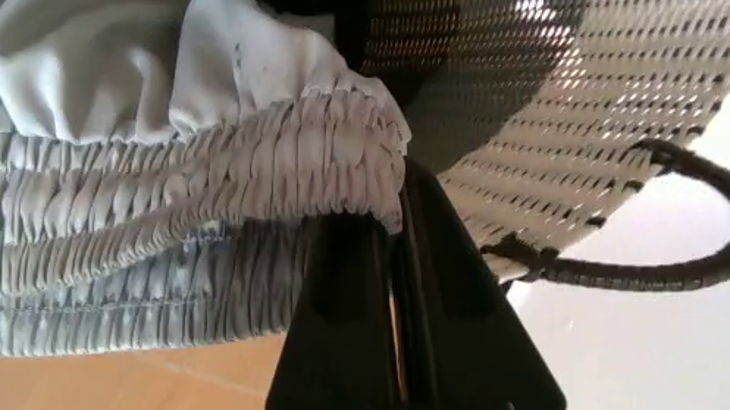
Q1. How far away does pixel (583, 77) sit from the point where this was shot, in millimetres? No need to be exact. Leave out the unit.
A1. 420

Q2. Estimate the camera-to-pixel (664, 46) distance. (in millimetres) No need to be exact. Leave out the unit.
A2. 392

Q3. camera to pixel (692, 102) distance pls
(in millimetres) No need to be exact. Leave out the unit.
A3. 334

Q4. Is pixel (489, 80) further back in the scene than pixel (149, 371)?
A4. Nope.

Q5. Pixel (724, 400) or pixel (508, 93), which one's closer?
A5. pixel (508, 93)

